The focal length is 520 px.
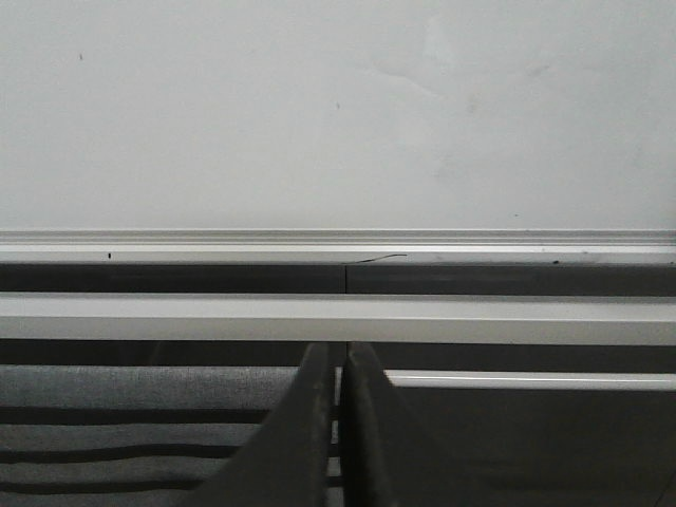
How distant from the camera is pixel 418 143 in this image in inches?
9.01

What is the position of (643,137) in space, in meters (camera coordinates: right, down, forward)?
(0.129, -0.040, 0.223)

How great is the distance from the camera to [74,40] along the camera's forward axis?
21.3 cm

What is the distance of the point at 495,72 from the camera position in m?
0.210

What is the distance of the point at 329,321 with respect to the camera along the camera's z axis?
0.941 ft

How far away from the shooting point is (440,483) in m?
0.065

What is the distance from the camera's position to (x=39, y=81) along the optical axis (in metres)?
0.223

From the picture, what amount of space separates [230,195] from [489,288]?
0.145m

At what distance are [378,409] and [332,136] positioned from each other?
0.162 metres

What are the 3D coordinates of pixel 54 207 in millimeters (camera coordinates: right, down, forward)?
(-139, -12, 258)

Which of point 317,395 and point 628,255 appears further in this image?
point 628,255

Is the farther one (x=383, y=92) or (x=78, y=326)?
(x=78, y=326)

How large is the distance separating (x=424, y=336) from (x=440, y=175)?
0.101 meters

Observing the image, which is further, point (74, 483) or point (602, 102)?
point (74, 483)

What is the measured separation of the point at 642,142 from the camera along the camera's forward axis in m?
0.224

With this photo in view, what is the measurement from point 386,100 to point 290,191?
62 mm

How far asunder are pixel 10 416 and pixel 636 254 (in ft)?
1.273

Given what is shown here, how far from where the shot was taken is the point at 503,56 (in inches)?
8.12

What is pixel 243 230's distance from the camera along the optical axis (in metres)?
0.260

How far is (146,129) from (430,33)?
0.422ft

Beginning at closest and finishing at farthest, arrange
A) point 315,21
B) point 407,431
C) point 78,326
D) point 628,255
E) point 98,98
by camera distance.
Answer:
point 407,431
point 315,21
point 98,98
point 628,255
point 78,326

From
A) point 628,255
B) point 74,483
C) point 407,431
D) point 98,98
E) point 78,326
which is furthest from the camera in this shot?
point 74,483

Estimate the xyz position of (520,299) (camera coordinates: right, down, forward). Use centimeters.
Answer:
(10.0, 3.7, 28.7)
